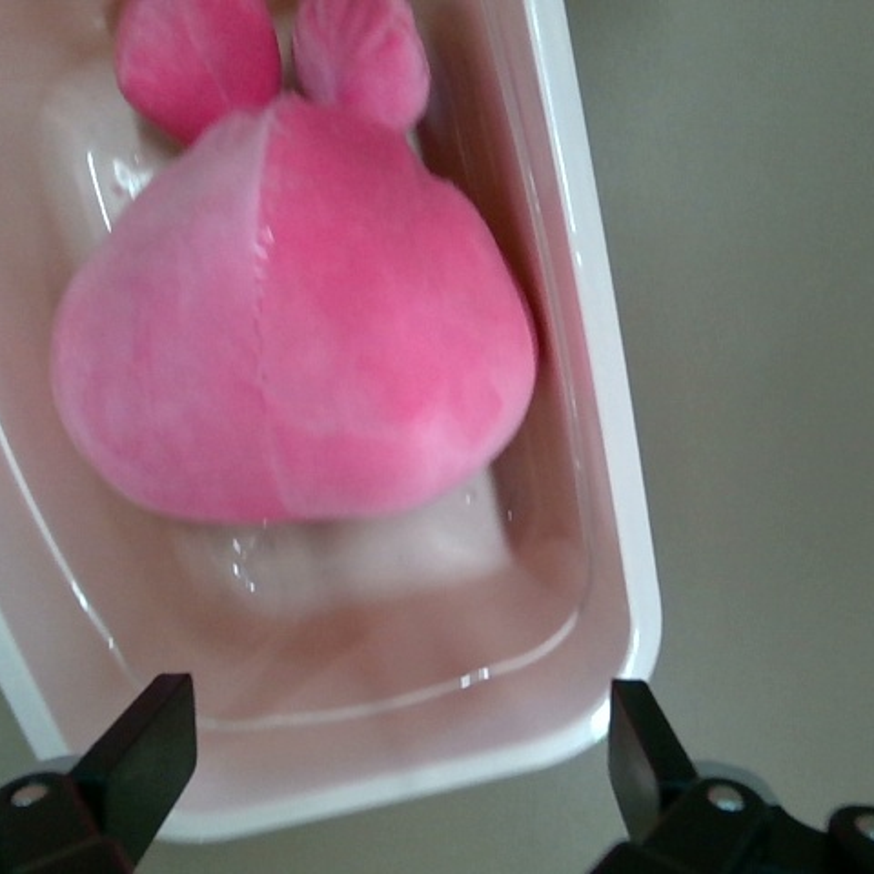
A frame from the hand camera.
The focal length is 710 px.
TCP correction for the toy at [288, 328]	Left: 4cm, then up: 9cm.
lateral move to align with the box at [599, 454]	Right: 6cm.
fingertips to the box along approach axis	9cm.
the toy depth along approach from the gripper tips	7cm.
